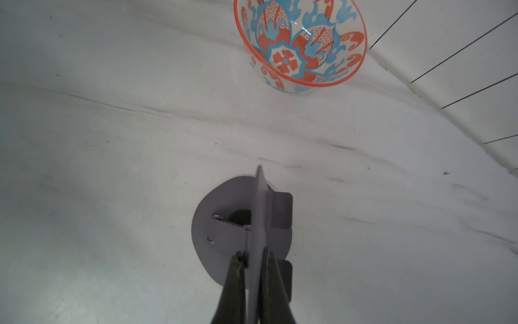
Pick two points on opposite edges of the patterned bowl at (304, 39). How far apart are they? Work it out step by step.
True size ≈ 10.7 cm
Edges: (245, 46), (366, 46)
Size in pixels = 366 - 245 = 121 px
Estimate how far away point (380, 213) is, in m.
0.190
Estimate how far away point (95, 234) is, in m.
0.138
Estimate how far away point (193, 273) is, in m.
0.145
